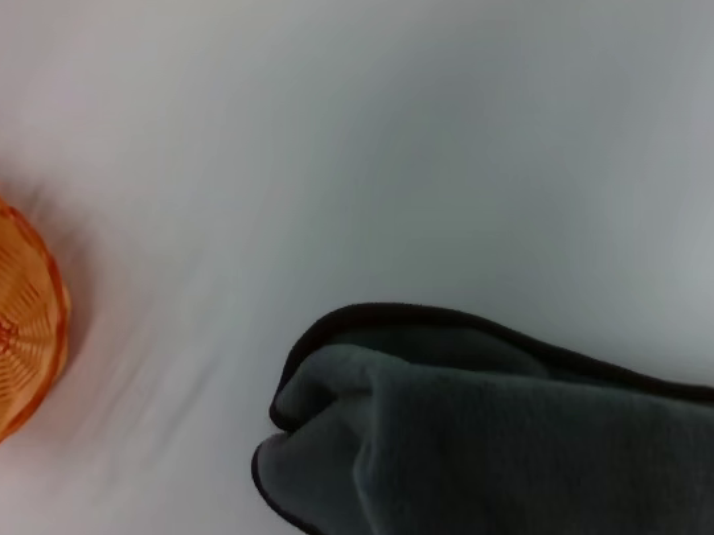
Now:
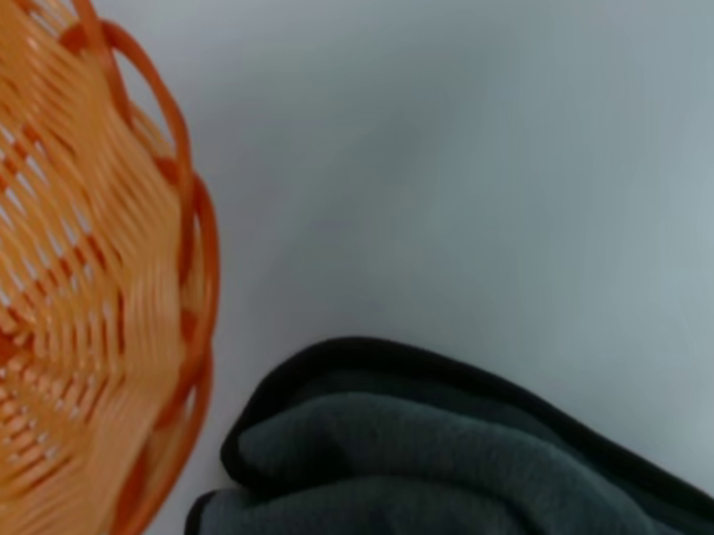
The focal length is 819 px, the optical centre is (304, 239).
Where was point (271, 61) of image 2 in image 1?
[239, 118]
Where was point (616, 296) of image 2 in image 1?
[535, 230]
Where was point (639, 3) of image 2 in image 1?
[504, 0]
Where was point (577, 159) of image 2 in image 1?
[481, 133]
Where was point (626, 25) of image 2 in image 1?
[497, 20]
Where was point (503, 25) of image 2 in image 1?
[403, 46]
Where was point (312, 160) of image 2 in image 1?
[285, 184]
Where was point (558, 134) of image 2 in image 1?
[463, 118]
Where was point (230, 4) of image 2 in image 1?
[200, 84]
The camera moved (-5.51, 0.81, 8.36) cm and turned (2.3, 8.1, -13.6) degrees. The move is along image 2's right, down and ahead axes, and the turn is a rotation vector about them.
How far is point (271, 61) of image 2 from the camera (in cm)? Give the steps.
Same point in image 1: (239, 118)
Lens distortion: small
With the camera's turn undone = (239, 118) rotated by (-2.3, -8.1, 13.6) degrees = (149, 123)
Disparity in x = 149 - 271 = -122 px
Pixels from centre = 149 - 304 = -155 px
Depth = (focal length * move right - pixels from centre * move ahead) / disparity = (819 * (-5.51) - (-155) * 8.36) / (-122) = (-4512.69 - (-1295.8)) / (-122) = -3216.89 / (-122) = 26.4 cm
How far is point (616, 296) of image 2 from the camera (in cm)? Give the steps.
Same point in image 1: (535, 230)
Lens distortion: small
With the camera's turn undone = (535, 230) rotated by (-2.3, -8.1, 13.6) degrees = (407, 302)
Disparity in x = 407 - 616 = -209 px
Pixels from centre = 407 - 304 = 103 px
Depth = (focal length * move right - pixels from centre * move ahead) / disparity = (819 * (-5.51) - 103 * 8.36) / (-209) = (-4512.69 - 861.08) / (-209) = -5373.77 / (-209) = 25.7 cm
